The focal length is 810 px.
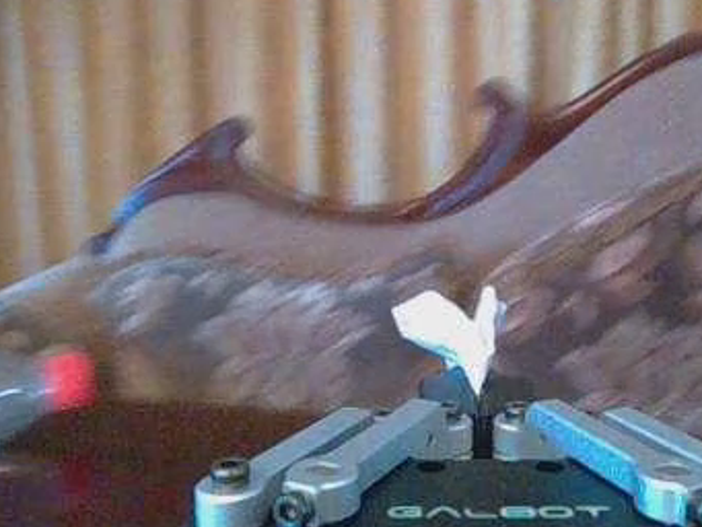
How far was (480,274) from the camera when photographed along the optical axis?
1.518 meters

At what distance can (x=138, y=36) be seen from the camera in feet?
7.508

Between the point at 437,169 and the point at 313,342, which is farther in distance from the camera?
the point at 437,169

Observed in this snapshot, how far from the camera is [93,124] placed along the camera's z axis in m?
2.397

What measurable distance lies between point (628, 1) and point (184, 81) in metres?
1.230

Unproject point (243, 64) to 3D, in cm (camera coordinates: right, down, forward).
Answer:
(-29.0, -54.7, 221.5)

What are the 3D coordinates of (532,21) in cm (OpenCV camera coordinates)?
(46.4, -62.1, 199.4)

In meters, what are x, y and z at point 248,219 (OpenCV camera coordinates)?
(-0.212, -0.096, 1.724)

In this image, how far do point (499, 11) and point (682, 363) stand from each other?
3.639 feet

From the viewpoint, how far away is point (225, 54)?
2.230 m

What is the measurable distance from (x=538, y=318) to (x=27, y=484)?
1029 mm

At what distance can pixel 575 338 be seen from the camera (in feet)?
4.352

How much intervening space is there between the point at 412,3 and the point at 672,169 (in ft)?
3.028

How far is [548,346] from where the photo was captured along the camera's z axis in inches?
52.66

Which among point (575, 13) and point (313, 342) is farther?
point (575, 13)

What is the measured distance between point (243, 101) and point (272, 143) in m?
0.137

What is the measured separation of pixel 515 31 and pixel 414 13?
0.906 feet

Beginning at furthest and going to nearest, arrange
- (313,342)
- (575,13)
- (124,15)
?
(124,15) → (575,13) → (313,342)

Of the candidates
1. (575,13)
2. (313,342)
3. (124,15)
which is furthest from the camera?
(124,15)

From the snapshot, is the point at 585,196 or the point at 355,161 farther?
the point at 355,161

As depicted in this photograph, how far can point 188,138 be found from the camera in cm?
231.9

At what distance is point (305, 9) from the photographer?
2142 millimetres

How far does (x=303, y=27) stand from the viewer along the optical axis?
2155 millimetres
